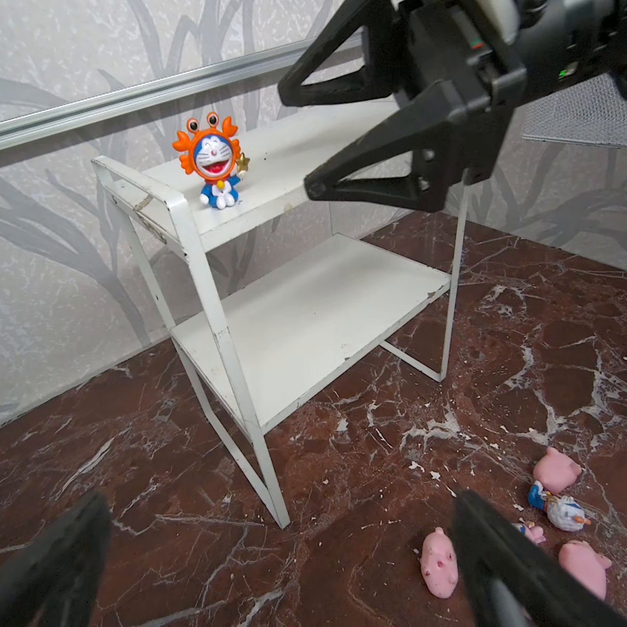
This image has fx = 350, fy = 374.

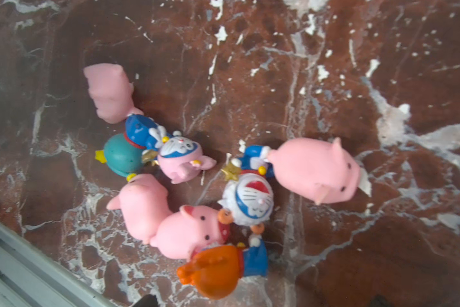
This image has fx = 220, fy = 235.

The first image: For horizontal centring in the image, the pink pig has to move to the left.
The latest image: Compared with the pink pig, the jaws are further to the right in the image.
